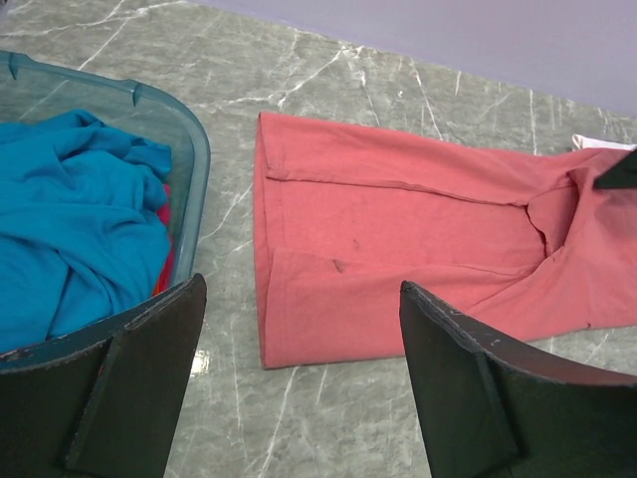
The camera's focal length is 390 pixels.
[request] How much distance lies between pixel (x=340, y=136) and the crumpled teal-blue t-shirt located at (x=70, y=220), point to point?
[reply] About 13.0 in
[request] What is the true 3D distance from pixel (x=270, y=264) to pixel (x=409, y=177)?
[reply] About 8.8 in
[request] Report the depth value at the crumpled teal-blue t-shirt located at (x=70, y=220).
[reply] About 10.1 in
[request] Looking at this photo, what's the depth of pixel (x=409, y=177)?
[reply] About 19.8 in
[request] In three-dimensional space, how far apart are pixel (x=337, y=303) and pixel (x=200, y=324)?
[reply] About 10.4 in
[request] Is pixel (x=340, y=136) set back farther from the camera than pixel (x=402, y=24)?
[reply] No
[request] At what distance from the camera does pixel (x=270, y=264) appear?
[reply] About 15.7 in
